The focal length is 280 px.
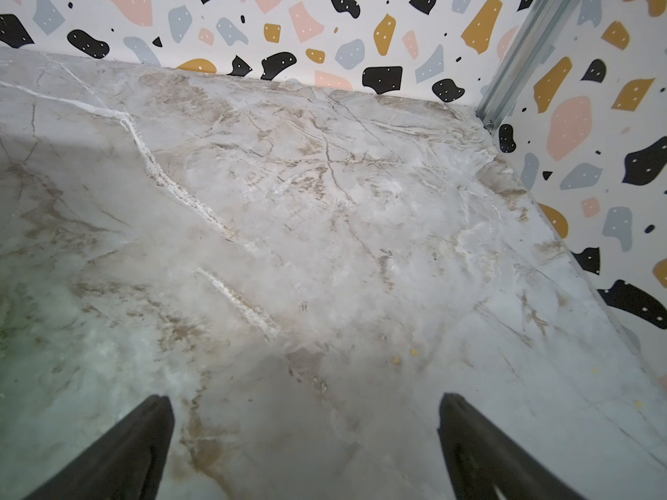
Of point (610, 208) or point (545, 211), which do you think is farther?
point (545, 211)

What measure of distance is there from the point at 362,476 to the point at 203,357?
0.099 metres

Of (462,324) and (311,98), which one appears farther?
(311,98)

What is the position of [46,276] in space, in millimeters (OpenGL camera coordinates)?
(-179, -16, -158)

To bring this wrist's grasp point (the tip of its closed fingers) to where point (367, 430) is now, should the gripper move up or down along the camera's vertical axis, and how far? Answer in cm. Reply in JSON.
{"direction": "down", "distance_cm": 3.8}

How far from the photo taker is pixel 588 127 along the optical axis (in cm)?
32.8

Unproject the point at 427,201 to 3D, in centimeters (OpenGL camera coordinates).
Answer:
(8.5, 4.2, -26.8)

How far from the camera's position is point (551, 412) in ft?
0.577

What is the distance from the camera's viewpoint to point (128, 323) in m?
0.153

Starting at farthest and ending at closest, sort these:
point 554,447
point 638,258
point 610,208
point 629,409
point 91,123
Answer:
1. point 610,208
2. point 638,258
3. point 91,123
4. point 629,409
5. point 554,447

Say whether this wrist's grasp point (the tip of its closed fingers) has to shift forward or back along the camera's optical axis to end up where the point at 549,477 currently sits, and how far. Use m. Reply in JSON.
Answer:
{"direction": "back", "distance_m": 0.029}

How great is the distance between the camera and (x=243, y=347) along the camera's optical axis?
160mm

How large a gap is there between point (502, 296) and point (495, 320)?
0.023 m

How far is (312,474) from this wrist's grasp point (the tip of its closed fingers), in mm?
63

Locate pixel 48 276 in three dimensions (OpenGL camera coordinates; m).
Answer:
(-0.179, -0.015, -0.159)

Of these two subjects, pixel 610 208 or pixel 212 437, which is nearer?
pixel 212 437

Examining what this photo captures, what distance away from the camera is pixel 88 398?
0.129 metres

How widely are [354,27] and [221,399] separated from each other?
1.357 ft

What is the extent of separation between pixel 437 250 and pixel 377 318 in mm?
83

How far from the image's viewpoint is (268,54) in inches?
14.68

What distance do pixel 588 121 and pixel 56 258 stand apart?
1.635 feet

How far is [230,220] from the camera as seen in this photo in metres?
0.211

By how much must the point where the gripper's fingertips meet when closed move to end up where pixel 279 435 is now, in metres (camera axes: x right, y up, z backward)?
(-0.018, -0.037, -0.044)

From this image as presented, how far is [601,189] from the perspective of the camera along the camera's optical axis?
312 mm

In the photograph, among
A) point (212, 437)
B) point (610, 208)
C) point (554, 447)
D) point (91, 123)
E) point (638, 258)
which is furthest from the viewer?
point (610, 208)

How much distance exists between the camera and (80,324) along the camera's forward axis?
14.7cm

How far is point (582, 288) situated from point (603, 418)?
0.311 ft
